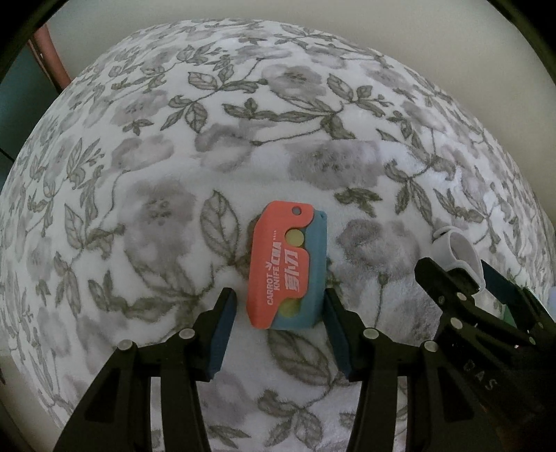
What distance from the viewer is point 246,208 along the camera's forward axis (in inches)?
5.36

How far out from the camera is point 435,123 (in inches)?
6.95

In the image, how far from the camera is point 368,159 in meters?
0.144

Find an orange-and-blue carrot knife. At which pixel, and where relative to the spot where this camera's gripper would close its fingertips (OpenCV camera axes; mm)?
(287, 265), offset (6, -21, -21)

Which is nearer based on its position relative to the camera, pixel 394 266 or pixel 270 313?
pixel 270 313

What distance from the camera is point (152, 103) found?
0.528ft

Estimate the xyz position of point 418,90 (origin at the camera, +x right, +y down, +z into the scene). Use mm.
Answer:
(196, -207, 193)

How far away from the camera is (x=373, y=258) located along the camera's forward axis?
0.134 metres

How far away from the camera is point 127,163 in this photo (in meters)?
0.141

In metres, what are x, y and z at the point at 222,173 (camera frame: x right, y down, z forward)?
(-0.037, -0.044, 0.137)

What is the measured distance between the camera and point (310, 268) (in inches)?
4.37

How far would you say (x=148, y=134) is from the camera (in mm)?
150

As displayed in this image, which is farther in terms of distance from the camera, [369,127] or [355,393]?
[369,127]

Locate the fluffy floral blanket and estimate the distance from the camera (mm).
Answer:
(166, 181), 135 mm

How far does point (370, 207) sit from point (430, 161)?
8.6cm

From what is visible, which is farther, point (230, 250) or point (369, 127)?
point (369, 127)

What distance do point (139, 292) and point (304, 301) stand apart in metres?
0.107

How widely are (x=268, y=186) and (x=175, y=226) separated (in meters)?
0.068

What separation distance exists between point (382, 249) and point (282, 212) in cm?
7.6
